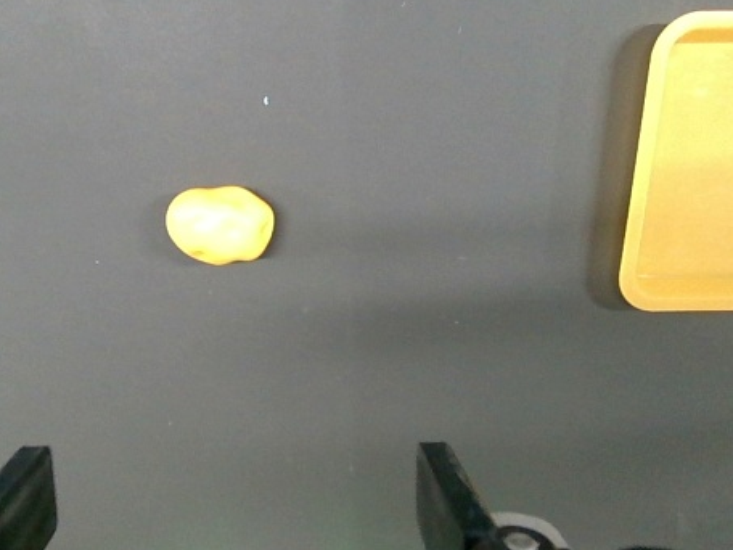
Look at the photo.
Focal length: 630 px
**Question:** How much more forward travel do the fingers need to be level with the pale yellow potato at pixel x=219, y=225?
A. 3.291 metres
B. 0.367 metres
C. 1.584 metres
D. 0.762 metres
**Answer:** B.

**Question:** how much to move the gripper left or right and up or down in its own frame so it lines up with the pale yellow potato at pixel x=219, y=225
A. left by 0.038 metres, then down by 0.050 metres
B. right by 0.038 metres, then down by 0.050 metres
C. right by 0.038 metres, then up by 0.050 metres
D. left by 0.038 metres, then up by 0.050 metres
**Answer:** D.

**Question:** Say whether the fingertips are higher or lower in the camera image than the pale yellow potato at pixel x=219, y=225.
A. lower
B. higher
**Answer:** A.

